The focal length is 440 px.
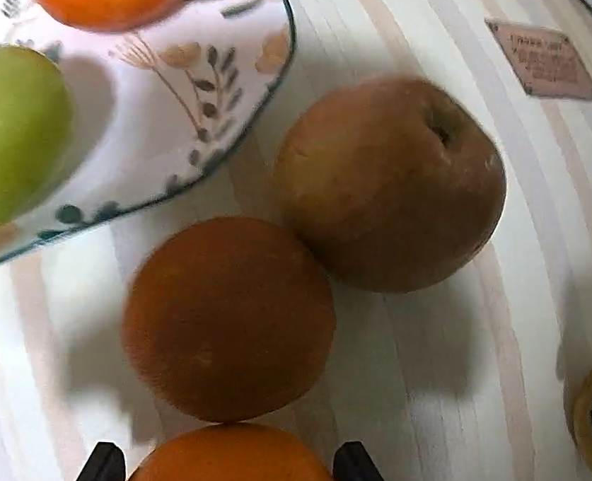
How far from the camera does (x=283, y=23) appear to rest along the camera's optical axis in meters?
0.136

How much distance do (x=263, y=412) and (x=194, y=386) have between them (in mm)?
20

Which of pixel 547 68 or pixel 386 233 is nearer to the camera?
pixel 386 233

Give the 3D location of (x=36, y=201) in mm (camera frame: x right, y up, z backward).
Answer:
(-76, 15, -114)

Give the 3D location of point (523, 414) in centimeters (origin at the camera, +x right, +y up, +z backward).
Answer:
(9.5, -6.3, -14.9)

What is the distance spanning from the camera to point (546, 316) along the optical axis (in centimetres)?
16.1

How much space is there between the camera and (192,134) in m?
0.135

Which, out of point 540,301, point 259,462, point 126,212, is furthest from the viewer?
point 540,301

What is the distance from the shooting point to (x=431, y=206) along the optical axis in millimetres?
98

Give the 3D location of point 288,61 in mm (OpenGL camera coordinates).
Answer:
(-1, 58, -132)

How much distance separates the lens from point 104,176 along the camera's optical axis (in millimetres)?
130

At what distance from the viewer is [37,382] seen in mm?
122

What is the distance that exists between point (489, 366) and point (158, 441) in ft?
0.409

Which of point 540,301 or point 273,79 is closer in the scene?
point 273,79

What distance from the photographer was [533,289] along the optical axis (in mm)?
162

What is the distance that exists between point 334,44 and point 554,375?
0.538ft

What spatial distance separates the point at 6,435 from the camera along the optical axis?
0.115 metres

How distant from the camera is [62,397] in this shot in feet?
0.401

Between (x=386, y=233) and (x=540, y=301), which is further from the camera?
(x=540, y=301)

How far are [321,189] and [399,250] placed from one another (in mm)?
24

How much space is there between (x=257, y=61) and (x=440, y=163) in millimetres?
74

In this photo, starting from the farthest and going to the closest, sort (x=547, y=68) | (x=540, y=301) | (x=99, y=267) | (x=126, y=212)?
1. (x=547, y=68)
2. (x=540, y=301)
3. (x=99, y=267)
4. (x=126, y=212)

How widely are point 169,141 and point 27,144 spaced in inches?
1.87
